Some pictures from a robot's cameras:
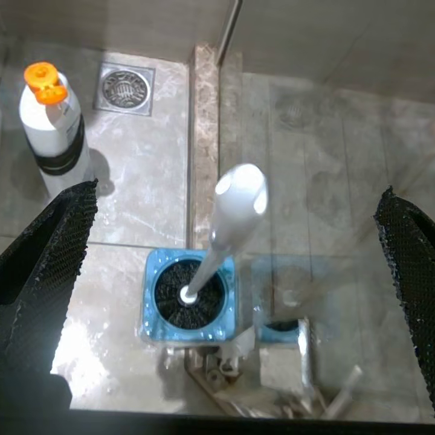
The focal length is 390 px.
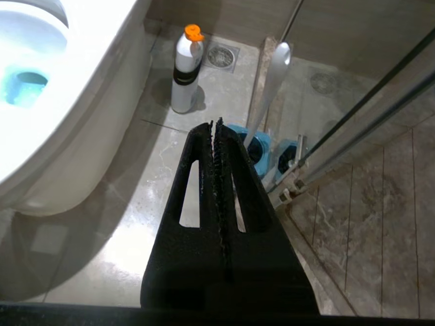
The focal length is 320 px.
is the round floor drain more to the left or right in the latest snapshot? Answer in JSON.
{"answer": "right"}
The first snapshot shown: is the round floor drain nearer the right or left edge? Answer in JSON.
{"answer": "left"}
